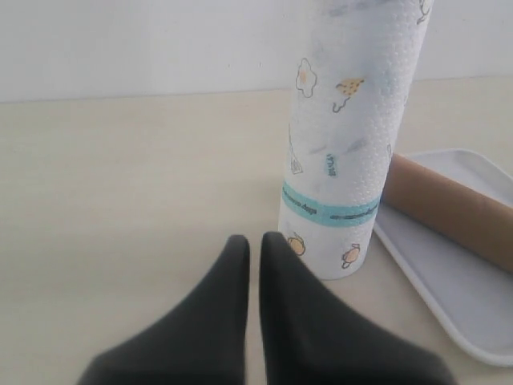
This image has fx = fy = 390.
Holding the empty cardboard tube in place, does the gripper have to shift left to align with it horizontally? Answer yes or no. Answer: no
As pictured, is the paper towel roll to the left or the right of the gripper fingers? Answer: right
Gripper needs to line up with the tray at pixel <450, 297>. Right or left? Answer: right
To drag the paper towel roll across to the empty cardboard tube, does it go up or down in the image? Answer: down
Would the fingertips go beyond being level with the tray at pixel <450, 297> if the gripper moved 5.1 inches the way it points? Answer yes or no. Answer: no
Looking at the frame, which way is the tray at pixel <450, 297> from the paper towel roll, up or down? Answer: down
